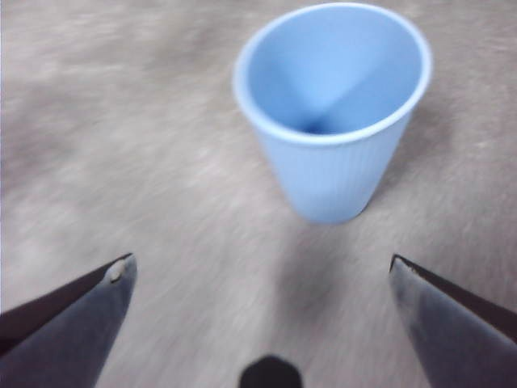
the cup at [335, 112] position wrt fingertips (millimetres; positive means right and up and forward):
[+43, +38, +106]
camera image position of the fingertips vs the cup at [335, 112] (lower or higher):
lower
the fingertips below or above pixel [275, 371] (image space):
above
